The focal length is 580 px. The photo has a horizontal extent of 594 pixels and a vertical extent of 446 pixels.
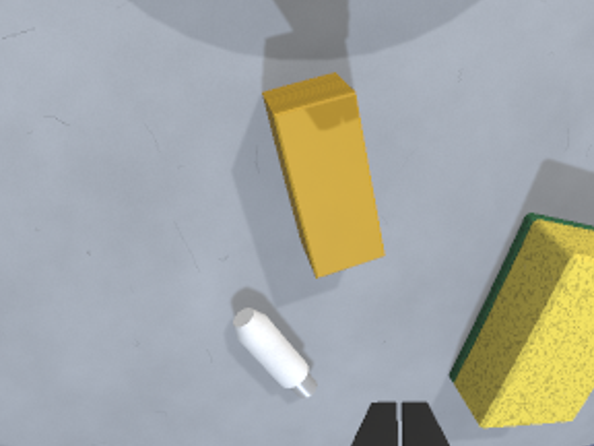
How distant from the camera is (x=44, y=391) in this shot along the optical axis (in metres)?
0.242

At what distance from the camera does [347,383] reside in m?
0.278

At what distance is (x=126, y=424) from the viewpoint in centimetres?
26.1

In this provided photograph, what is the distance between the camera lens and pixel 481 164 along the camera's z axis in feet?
0.765

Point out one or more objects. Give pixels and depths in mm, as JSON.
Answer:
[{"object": "box", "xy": [326, 172], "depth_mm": 190}, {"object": "plug", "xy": [273, 352], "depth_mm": 238}, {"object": "sponge", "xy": [551, 323], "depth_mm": 231}]

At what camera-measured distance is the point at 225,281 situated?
0.772 feet

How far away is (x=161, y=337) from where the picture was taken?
24.2cm

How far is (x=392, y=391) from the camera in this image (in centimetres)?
28.8

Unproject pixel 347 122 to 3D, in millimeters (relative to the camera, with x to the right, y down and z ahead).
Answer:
(16, -32, 183)

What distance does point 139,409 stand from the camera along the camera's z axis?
0.848ft

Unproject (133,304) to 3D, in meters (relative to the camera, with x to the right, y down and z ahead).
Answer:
(-0.068, 0.033, 0.231)
